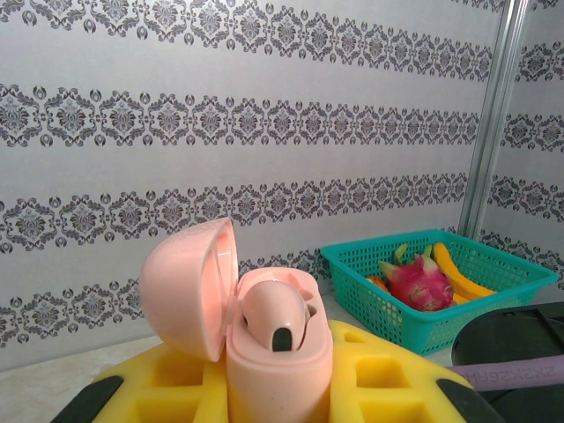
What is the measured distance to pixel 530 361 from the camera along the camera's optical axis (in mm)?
124

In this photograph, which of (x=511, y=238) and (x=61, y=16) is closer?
(x=61, y=16)

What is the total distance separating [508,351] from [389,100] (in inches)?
23.37

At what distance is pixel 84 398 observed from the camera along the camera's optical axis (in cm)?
6.1

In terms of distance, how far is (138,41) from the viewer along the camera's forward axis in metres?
0.443

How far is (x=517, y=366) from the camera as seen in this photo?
0.124m

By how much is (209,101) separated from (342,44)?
0.251 m

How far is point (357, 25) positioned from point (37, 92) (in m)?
0.486

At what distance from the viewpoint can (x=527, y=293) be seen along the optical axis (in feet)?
1.857

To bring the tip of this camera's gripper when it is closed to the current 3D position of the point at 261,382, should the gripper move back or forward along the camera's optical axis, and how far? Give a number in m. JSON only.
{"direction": "back", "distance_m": 0.033}

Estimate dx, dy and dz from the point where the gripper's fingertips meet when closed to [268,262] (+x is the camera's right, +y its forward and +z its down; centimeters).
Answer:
(-1.5, 53.1, 5.2)

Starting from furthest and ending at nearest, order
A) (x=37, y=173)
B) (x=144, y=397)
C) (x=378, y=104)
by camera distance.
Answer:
(x=378, y=104) > (x=37, y=173) > (x=144, y=397)

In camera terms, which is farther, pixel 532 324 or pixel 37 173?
pixel 37 173

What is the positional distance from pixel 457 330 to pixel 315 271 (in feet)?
0.861

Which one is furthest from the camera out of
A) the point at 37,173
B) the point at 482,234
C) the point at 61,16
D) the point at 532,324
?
the point at 482,234

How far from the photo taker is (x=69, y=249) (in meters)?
0.471

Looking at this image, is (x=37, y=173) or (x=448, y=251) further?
(x=448, y=251)

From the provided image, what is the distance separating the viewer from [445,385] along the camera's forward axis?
0.205ft

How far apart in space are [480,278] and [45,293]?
77.1 centimetres

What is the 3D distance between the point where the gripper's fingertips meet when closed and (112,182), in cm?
44.8

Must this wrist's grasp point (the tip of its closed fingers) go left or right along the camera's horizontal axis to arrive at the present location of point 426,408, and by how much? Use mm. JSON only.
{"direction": "right", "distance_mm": 25}

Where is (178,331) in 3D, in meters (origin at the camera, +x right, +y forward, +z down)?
(-0.018, 0.065, 0.022)

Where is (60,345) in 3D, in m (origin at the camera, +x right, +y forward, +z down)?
(-0.312, 0.497, 0.190)

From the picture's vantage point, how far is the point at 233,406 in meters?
0.062

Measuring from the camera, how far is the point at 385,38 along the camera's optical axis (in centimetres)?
61.2

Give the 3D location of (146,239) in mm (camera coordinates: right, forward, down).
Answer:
(-193, 515, 37)

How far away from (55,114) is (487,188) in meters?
0.857
